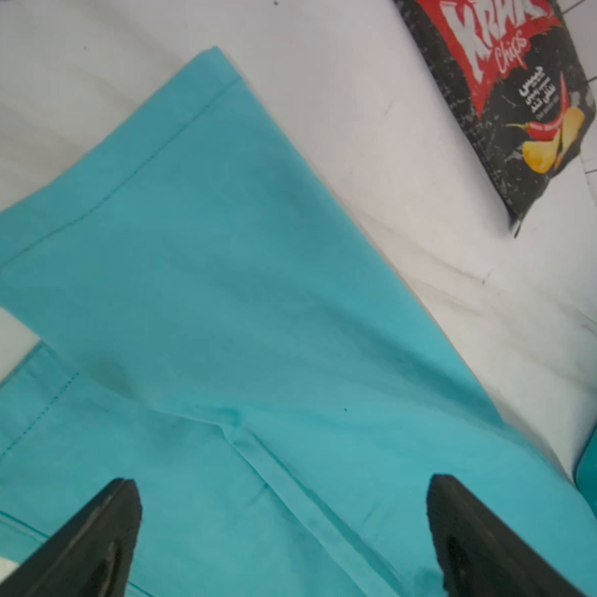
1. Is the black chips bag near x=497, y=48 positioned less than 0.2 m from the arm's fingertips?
Nope.
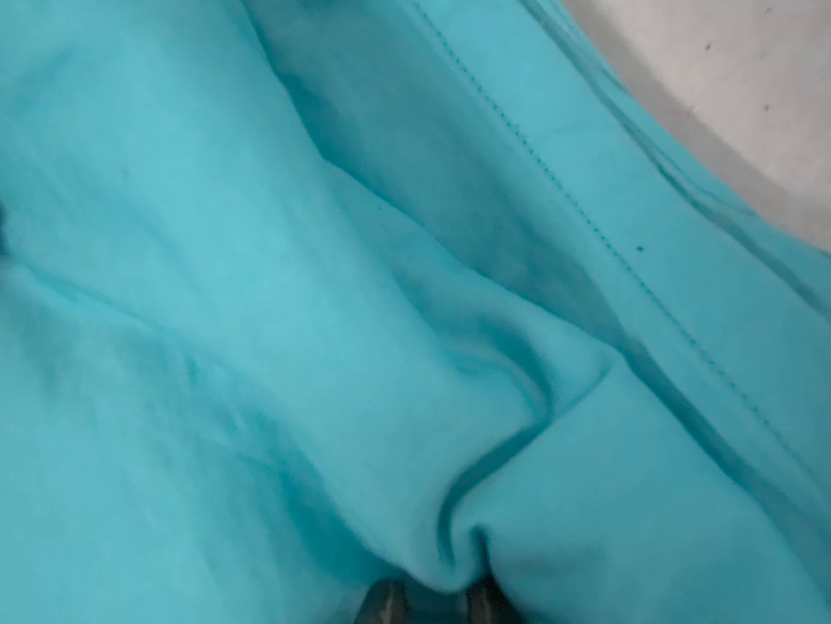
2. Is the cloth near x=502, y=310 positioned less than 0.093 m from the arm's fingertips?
Yep.
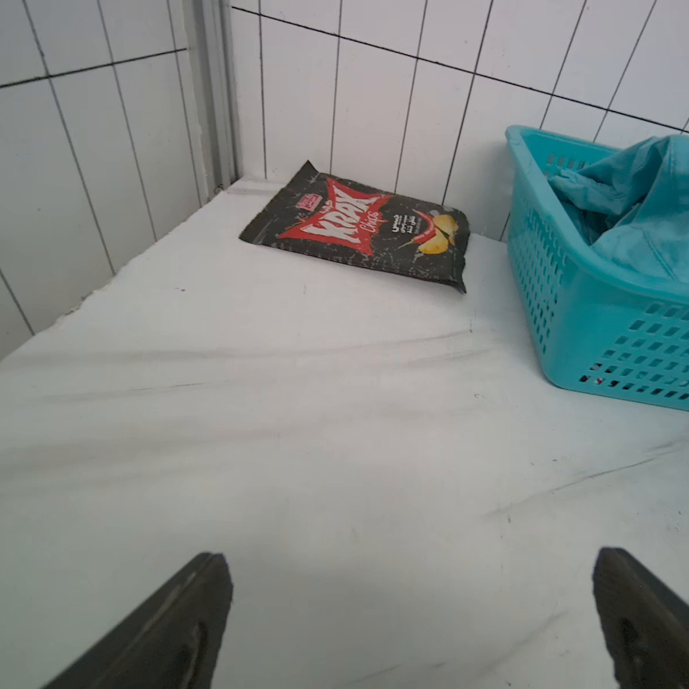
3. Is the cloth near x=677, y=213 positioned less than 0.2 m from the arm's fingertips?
Nope.
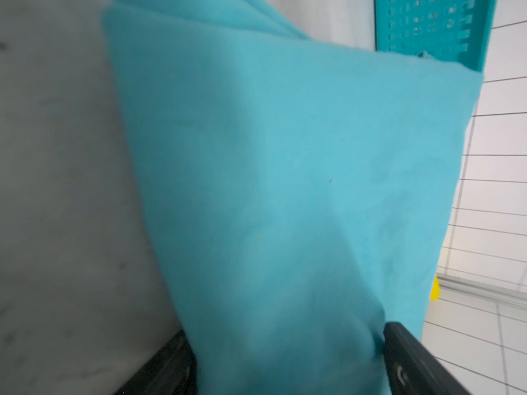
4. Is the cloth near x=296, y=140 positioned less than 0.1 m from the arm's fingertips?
Yep.
